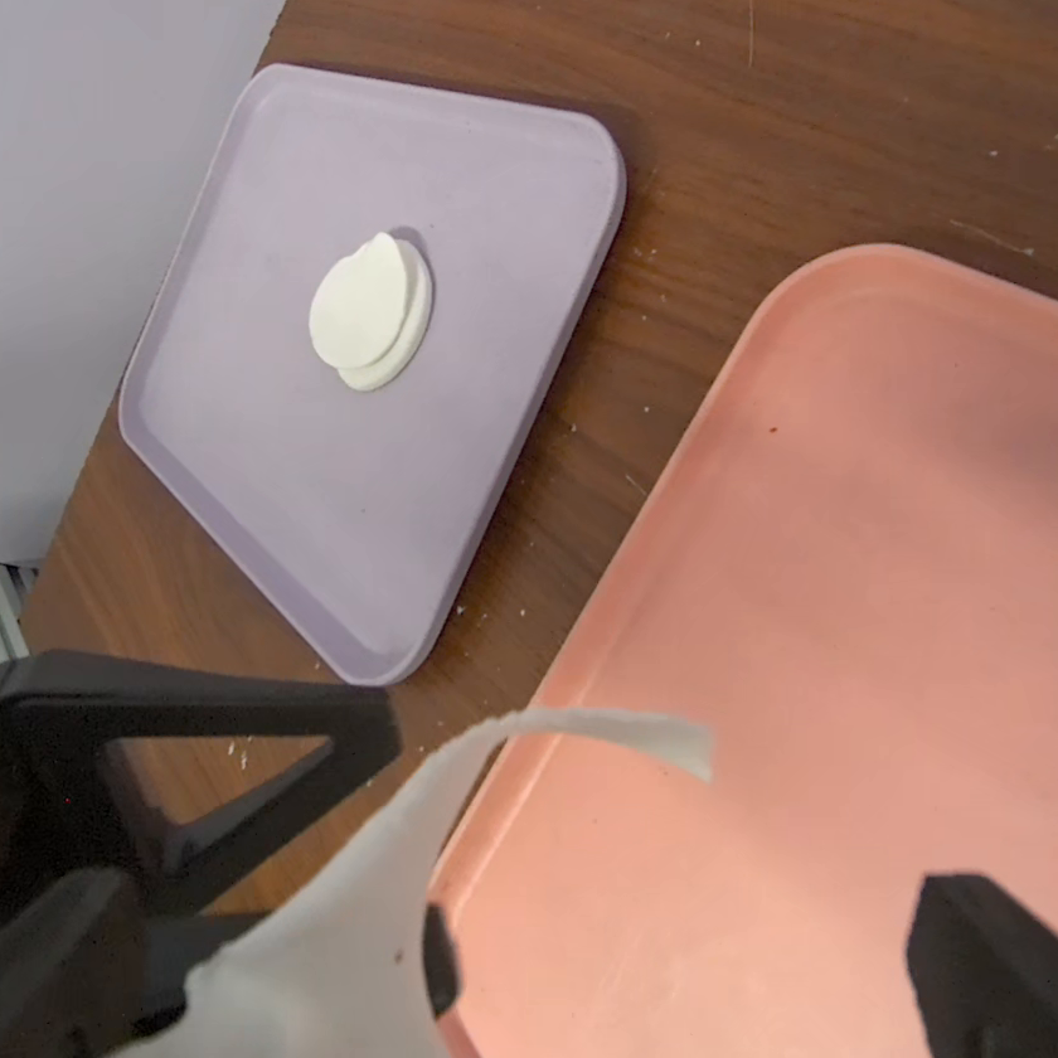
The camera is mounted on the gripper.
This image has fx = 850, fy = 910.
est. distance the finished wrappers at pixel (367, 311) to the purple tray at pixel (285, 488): 8.9 centimetres.
